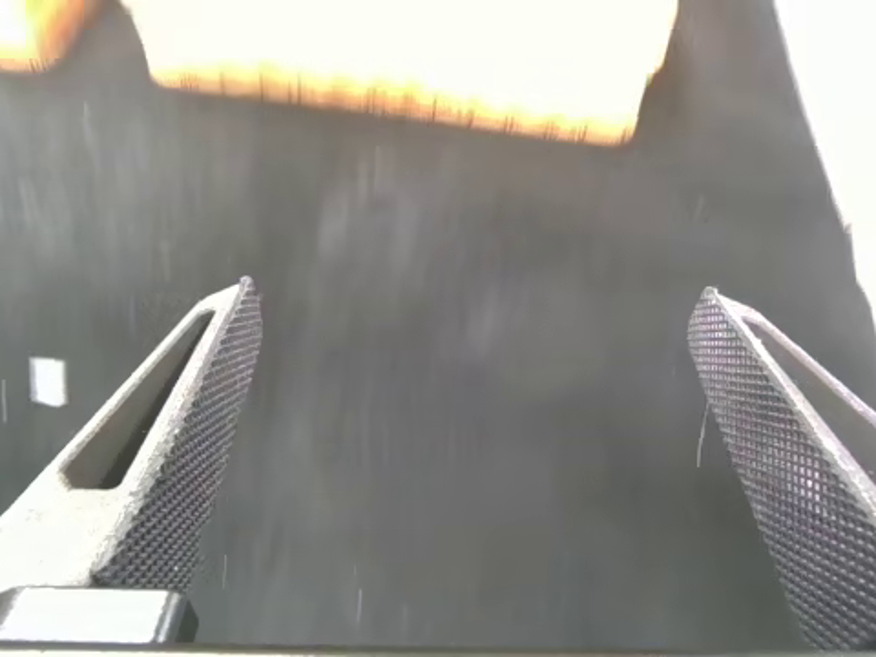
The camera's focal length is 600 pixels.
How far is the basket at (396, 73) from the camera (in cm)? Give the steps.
Real size ≈ 38.4 cm
Edge pixels: (152, 73), (652, 73)
Size in pixels = 652 − 152 = 500 px
Distance from the camera = focal length × real size ÷ size in pixels = 600 × 38.4 ÷ 500 = 46.1 cm
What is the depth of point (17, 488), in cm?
30.8
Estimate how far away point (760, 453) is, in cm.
10.6
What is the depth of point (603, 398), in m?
0.339
